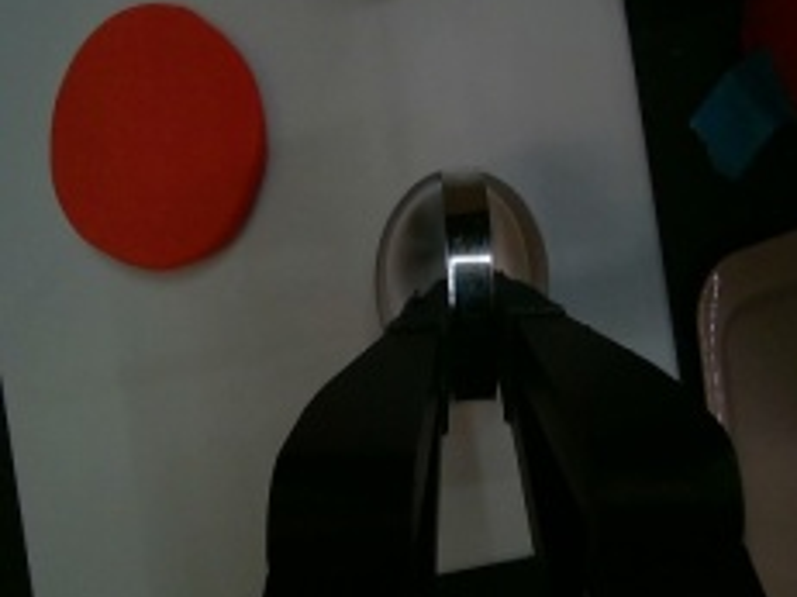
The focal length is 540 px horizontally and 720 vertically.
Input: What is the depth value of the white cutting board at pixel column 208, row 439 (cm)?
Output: 21.3cm
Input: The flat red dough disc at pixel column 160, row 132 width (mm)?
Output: 87mm
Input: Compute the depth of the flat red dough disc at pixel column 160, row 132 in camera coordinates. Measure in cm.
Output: 20.8cm
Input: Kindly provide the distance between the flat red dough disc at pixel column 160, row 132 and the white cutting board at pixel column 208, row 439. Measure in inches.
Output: 3.6in
